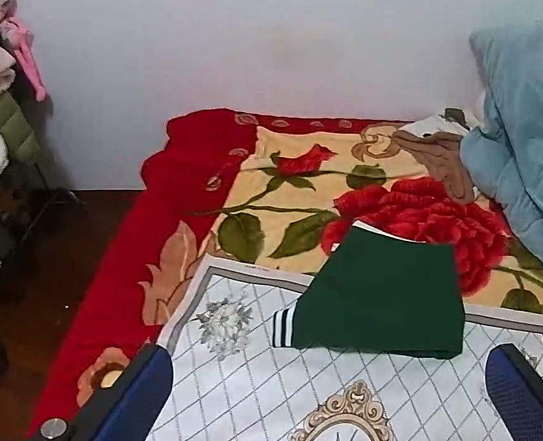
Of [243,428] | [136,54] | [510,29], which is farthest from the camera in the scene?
[136,54]

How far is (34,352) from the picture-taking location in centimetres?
116.9

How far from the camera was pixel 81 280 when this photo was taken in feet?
4.588

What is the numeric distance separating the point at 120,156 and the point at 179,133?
0.412 meters

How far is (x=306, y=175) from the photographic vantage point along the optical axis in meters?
1.061

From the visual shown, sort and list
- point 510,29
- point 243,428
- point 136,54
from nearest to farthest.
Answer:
point 243,428, point 510,29, point 136,54

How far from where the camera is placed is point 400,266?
2.553 ft

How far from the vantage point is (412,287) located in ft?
2.426

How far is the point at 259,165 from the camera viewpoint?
1111mm

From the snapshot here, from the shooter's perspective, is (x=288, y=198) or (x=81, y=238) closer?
(x=288, y=198)

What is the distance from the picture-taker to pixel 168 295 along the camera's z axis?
2.631ft

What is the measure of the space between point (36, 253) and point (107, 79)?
2.799 feet

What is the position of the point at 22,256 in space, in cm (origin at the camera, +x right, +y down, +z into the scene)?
(-118.0, 14.5, 153.1)

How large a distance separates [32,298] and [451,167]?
63.80 inches

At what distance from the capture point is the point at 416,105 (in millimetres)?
1149

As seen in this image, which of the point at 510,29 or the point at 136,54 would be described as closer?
the point at 510,29

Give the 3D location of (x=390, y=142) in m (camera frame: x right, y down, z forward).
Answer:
(0.363, -0.246, 1.129)

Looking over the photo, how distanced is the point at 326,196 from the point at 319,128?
12.96 inches

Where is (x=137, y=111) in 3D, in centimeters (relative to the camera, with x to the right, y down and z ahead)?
(-51.4, -41.3, 136.1)

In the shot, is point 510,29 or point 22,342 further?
point 22,342

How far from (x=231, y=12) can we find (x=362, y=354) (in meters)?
1.009

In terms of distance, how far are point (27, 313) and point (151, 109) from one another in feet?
3.101

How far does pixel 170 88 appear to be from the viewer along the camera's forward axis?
1.274 m
